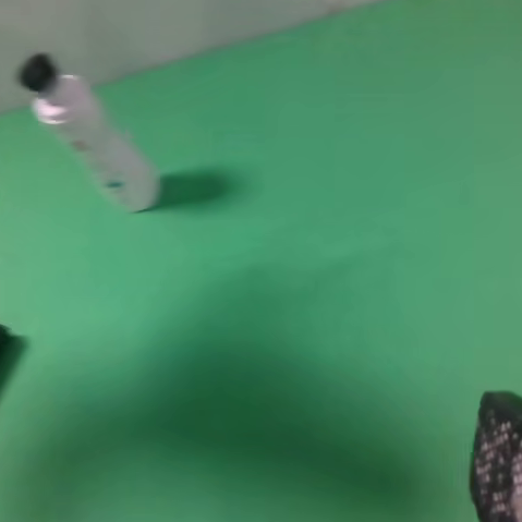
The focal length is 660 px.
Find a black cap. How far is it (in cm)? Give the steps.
Pixel: (37, 71)
Edge pixels: (25, 87), (52, 61)
Apparent size = √((52 - 25)² + (87 - 61)²) = 37 px
Physical size ≈ 2.3 cm
Distance = focal length · physical size / apparent size = 660 · 2.3 / 37 = 41.0 cm
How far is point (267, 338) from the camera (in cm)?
44.0
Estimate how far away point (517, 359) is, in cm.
37.1
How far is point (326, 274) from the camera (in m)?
0.450
